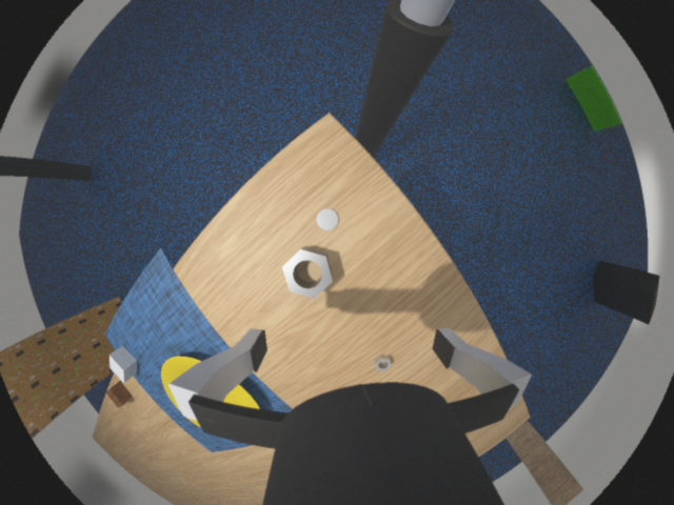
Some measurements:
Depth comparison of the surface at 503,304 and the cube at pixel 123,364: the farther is the surface at 503,304.
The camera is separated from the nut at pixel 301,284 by 19.4 centimetres.
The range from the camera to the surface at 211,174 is 91.9 centimetres.
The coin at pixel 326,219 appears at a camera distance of 19.8 centimetres.
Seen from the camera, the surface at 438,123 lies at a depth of 88.6 centimetres.
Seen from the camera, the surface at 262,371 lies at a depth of 22.3 centimetres.
